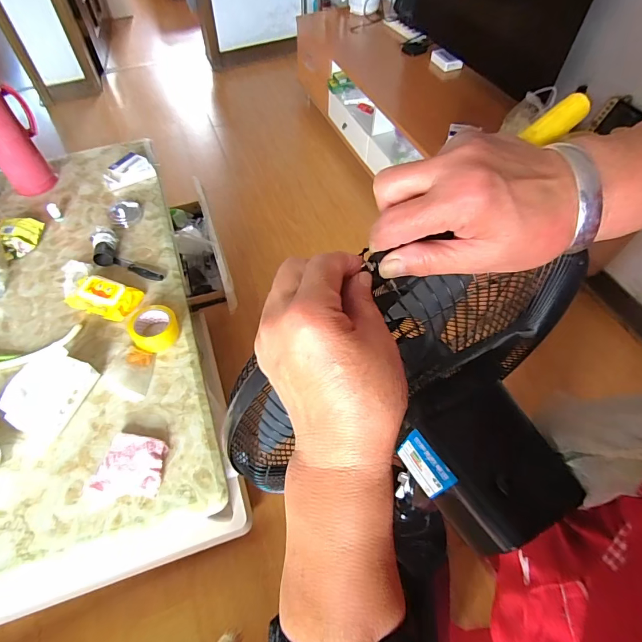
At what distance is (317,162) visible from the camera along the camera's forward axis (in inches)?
81.52

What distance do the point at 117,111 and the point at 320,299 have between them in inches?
110.92

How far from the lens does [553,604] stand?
1.123 ft

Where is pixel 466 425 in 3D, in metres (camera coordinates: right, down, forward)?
(0.132, 0.096, 0.368)

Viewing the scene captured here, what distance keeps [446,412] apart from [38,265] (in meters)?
1.14

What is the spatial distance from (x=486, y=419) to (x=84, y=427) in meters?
0.78

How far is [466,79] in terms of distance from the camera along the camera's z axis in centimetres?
167.9

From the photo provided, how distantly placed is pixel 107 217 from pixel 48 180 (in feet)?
1.01

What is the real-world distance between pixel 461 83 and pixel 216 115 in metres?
1.37

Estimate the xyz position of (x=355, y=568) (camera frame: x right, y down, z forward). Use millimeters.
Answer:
(15, 110, 175)

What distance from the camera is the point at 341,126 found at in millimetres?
1923

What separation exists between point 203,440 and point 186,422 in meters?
0.06

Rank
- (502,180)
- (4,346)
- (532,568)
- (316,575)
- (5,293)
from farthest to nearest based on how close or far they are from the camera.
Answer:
(5,293) > (4,346) > (532,568) > (502,180) > (316,575)

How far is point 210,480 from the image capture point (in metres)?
0.74

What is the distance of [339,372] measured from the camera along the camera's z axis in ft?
0.62

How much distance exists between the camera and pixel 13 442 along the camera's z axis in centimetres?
77.2

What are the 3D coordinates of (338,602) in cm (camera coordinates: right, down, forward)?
(0.7, 12.3, 17.2)

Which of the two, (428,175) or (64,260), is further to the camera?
(64,260)

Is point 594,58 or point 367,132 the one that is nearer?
point 594,58

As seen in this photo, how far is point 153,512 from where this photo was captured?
27.79 inches

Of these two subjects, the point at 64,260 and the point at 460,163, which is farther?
the point at 64,260

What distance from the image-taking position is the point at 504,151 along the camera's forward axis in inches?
8.76

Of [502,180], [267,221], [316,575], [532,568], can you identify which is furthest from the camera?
[267,221]
